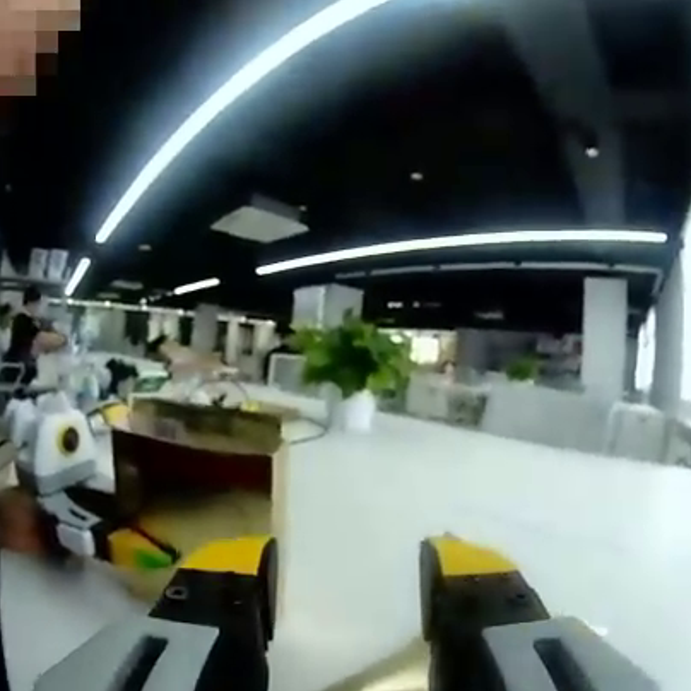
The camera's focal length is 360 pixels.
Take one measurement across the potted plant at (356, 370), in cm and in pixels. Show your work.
Real span ≈ 32.4 cm
Edge pixels: (344, 319), (370, 424)
Span in pixels = √((370 - 344)² + (424 - 319)²) = 108 px
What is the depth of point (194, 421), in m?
0.239
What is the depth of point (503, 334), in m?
5.200
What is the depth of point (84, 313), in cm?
483.3
